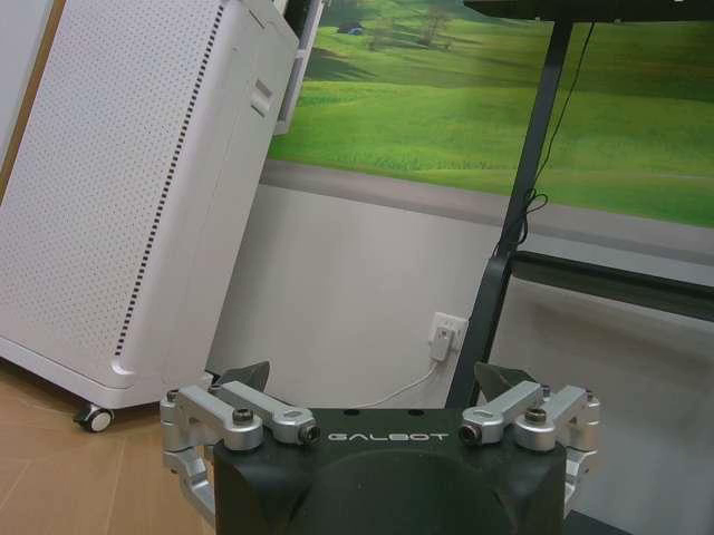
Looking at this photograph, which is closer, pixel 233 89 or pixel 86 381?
pixel 86 381

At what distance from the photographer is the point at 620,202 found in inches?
41.61

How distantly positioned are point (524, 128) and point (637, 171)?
0.292m

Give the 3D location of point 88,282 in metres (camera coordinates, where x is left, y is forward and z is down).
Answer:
(0.587, 0.973, 0.027)

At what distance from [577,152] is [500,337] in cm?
51.3

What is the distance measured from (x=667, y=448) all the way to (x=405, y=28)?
4.307 feet

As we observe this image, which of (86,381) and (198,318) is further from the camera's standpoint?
(198,318)

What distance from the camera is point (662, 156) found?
1.039 metres

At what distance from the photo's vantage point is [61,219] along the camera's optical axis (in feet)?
3.386

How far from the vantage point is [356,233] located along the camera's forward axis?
129.5 centimetres

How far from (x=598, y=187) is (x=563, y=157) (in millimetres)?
115

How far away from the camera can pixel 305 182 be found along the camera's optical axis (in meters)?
1.379

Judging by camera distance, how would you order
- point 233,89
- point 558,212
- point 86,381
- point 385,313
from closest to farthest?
point 86,381 < point 233,89 < point 558,212 < point 385,313

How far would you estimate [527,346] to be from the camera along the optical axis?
1.091 meters

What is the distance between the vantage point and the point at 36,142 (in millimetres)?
1105

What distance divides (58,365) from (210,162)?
0.567 metres

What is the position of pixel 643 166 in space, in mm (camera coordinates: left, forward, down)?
(-711, 1050, -253)

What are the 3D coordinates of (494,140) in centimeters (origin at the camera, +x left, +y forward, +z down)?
(-39.3, 118.7, -35.4)

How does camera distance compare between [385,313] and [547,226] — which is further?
[385,313]

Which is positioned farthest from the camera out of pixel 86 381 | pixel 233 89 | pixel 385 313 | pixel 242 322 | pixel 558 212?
pixel 242 322

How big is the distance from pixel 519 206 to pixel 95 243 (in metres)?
0.976

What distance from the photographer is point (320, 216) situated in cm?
134.4

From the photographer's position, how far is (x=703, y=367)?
3.139 feet
